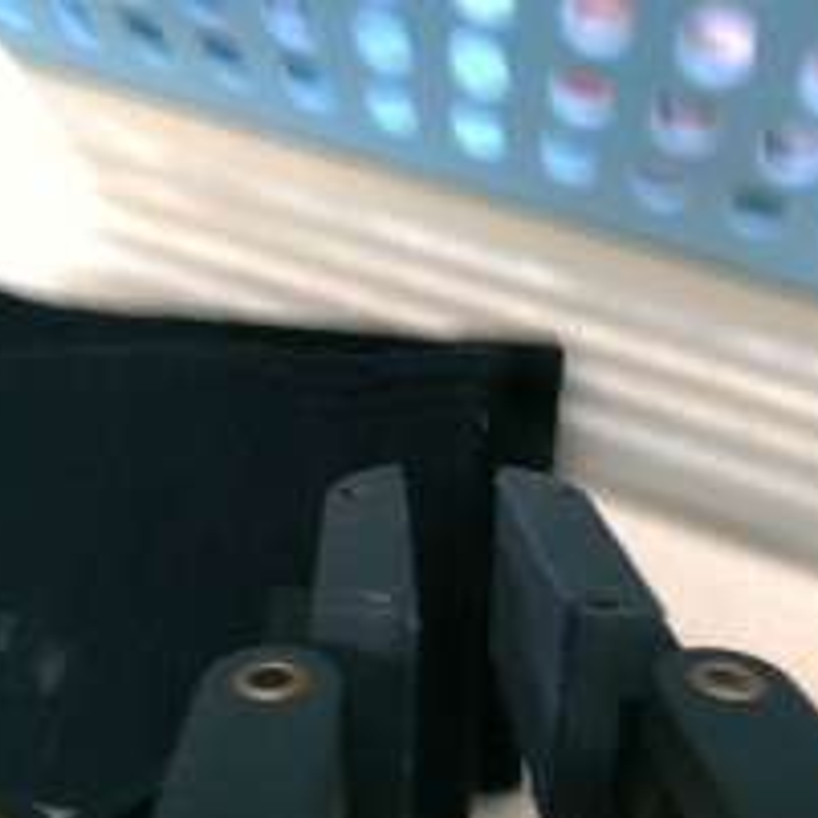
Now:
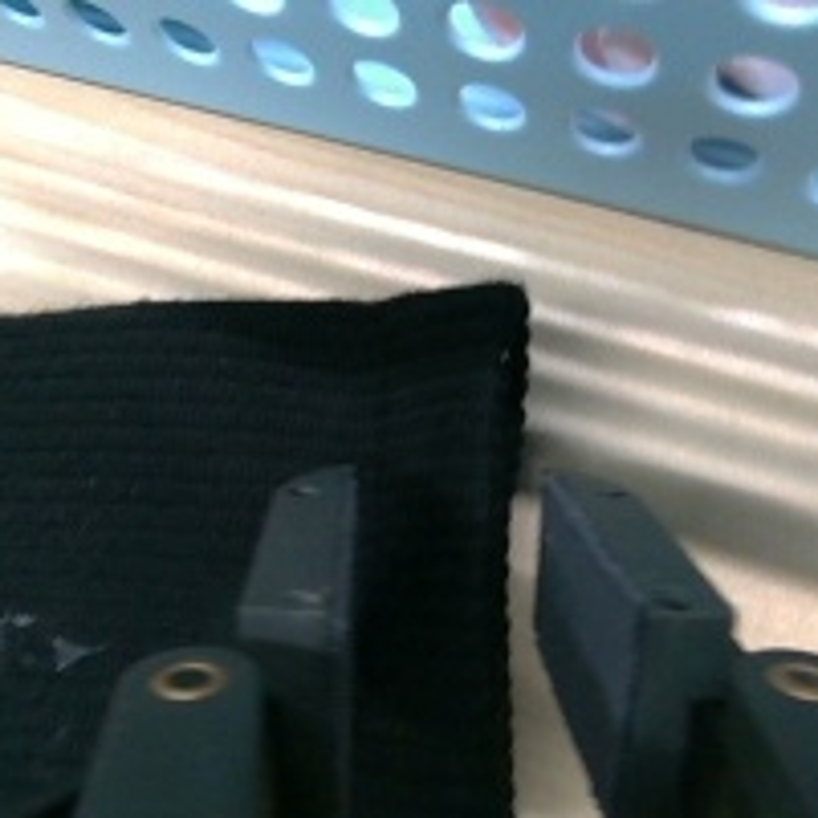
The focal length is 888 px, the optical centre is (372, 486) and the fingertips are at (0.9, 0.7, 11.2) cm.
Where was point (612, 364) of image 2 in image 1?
[646, 379]
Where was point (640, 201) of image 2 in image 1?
[678, 247]
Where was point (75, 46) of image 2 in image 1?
[198, 88]
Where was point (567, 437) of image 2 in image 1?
[606, 438]
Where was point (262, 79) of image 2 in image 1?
[371, 128]
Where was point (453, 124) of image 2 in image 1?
[533, 177]
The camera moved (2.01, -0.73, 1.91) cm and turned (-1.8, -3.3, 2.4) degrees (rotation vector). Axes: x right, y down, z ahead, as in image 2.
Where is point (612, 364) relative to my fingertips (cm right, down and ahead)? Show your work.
In image 1: (646, 379)
Lens distortion: small
Without the rotation = (646, 379) rotated by (1.8, 3.3, -2.4) degrees = (699, 335)
Disparity in x = 699 - 612 = 87 px
Pixels from centre = 699 - 372 = 327 px
Depth = (focal length * move right - pixels from centre * move ahead) / disparity = (888 * 2.01 - 327 * 1.91) / 87 = (1784.88 - 624.57) / 87 = 1160.31 / 87 = 13.3 cm
Right of the camera = (x - centre x) * depth / focal length = (612 - 372) * 13.3 / 888 = 3.6 cm
Down from the camera = (y - centre y) * depth / focal length = (364 - 486) * 13.3 / 888 = -1.8 cm
From the fingertips = (right, down, depth) - fingertips = (3.6, -1.8, 13.3) - (0.9, 0.7, 11.2) = (2.7, -2.5, 2.1) cm
Between the fingers? no
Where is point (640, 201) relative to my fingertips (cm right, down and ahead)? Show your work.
In image 1: (678, 247)
Lens distortion: small
Without the rotation = (678, 247) rotated by (1.8, 3.3, -2.4) degrees = (728, 197)
Disparity in x = 728 - 640 = 88 px
Pixels from centre = 728 - 372 = 356 px
Depth = (focal length * move right - pixels from centre * move ahead) / disparity = (888 * 2.01 - 356 * 1.91) / 88 = (1784.88 - 679.96) / 88 = 1104.92 / 88 = 12.6 cm
Right of the camera = (x - centre x) * depth / focal length = (640 - 372) * 12.6 / 888 = 3.8 cm
Down from the camera = (y - centre y) * depth / focal length = (201 - 486) * 12.6 / 888 = -4.0 cm
From the fingertips = (right, down, depth) - fingertips = (3.8, -4.0, 12.6) - (0.9, 0.7, 11.2) = (2.9, -4.7, 1.4) cm
Between the fingers? no
